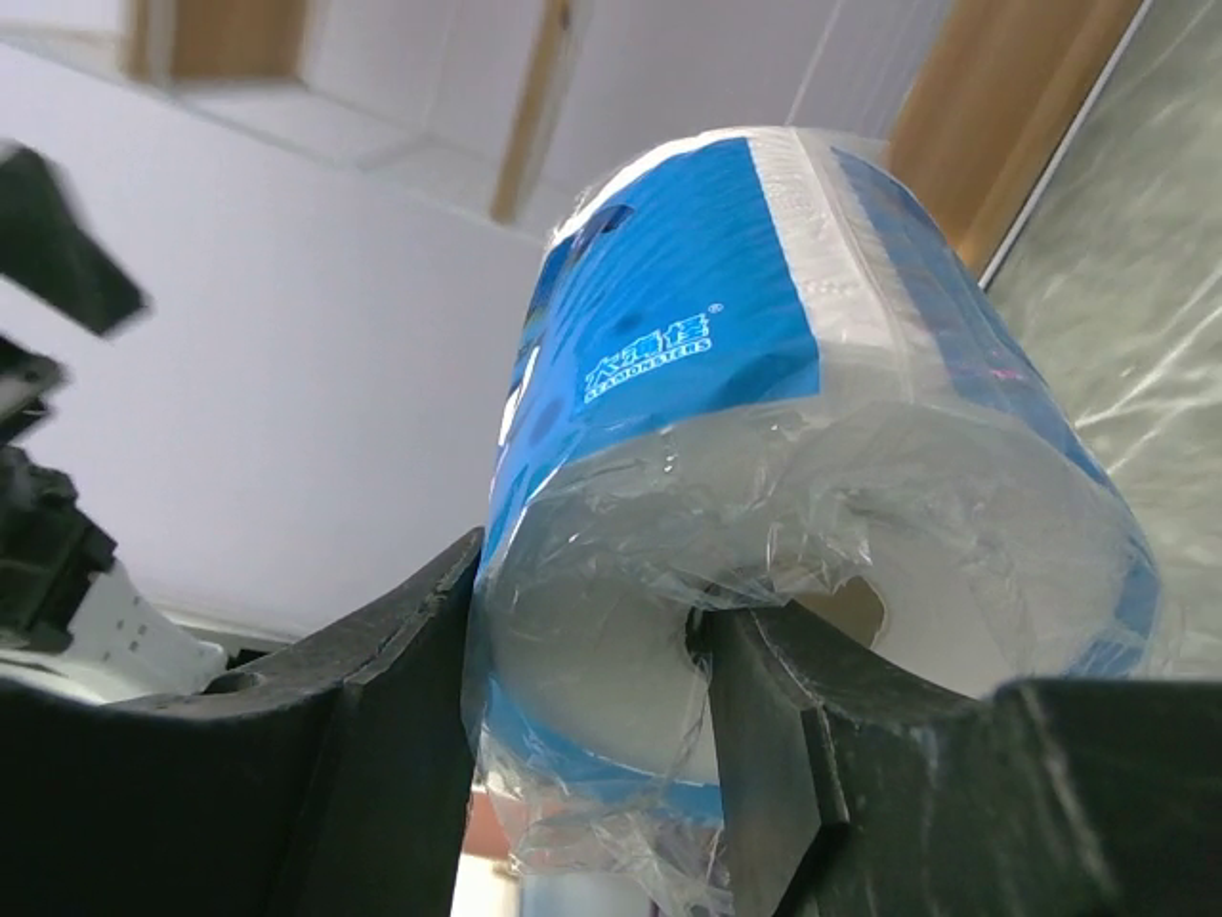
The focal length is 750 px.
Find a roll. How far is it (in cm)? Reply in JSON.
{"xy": [774, 402], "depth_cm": 9.1}
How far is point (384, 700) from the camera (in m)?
0.080
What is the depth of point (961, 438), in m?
0.092
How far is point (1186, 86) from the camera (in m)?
0.297
